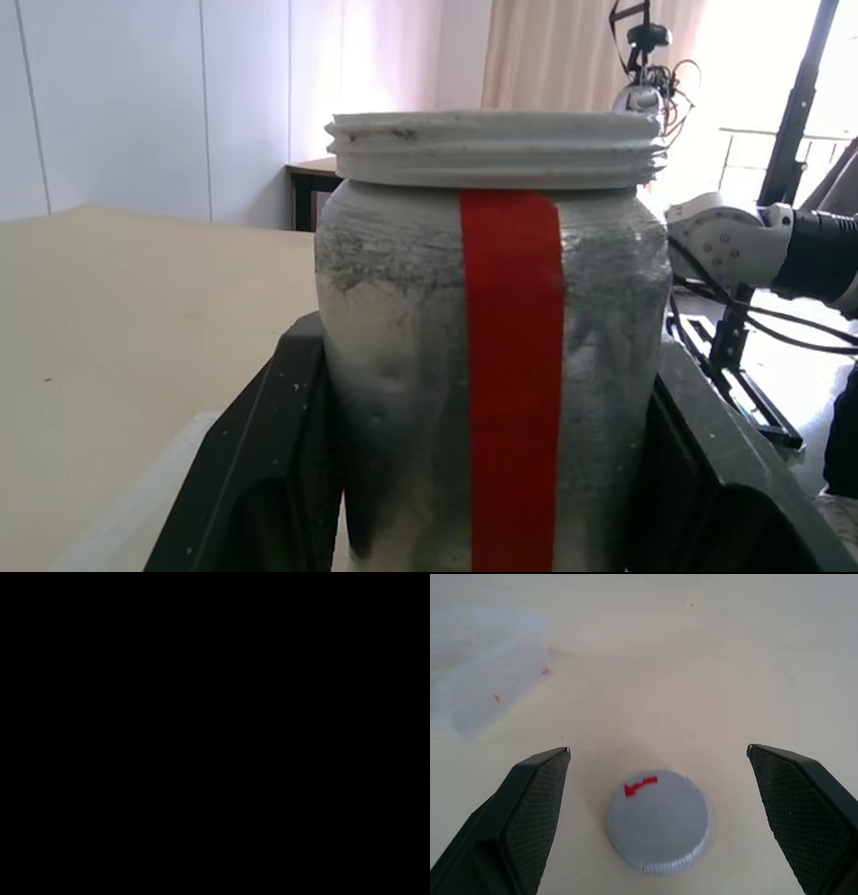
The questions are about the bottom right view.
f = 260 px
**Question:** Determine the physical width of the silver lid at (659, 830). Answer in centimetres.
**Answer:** 5.2 cm

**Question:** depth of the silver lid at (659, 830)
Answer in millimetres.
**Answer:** 129 mm

